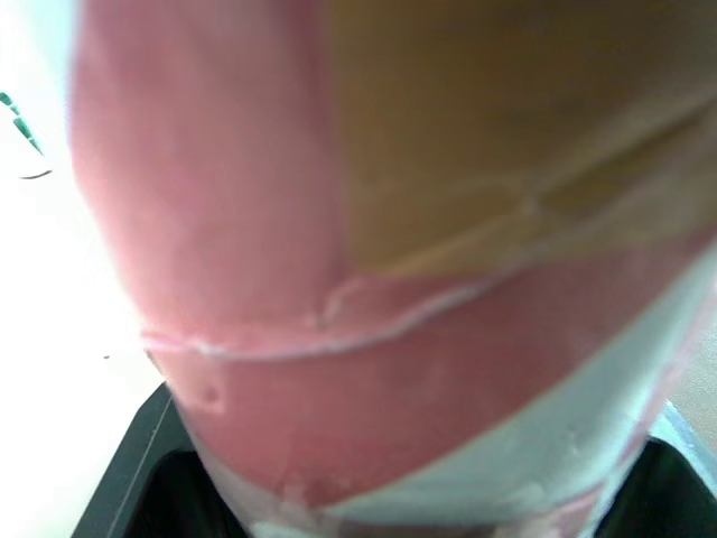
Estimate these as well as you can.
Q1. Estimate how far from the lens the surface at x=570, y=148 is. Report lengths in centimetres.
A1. Around 6.8 centimetres

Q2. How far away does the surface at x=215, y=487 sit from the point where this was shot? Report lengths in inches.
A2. Around 2.5 inches

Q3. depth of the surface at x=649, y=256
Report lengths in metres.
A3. Around 0.079 metres

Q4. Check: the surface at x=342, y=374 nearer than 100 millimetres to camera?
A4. Yep

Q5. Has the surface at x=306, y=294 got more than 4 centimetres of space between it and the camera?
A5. Yep

